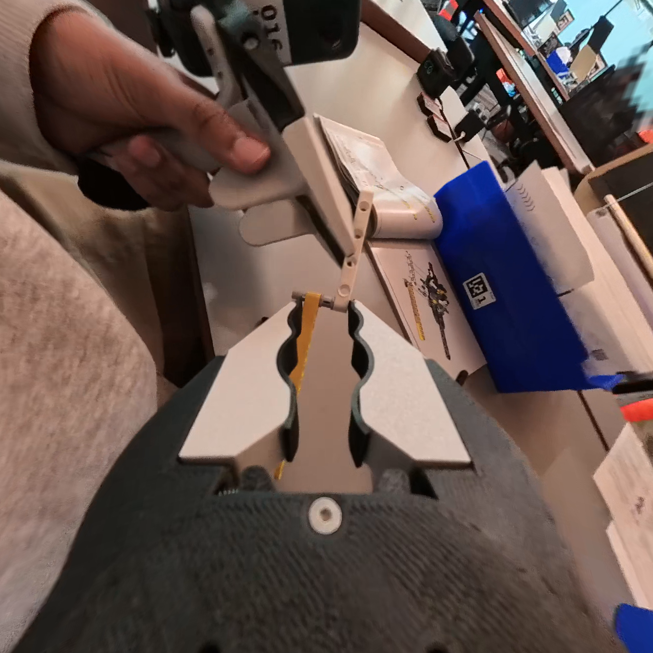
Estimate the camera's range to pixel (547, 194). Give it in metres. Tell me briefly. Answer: The z-distance from the camera to pixel (547, 194) is 0.281 metres.
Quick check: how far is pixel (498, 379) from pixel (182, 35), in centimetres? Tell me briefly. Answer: The distance of pixel (498, 379) from pixel (182, 35) is about 42.8 centimetres.
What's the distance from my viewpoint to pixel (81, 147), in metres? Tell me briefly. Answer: Along the camera's viewing axis, pixel (81, 147) is 0.149 metres out.
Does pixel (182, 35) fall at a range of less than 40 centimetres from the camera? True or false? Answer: True
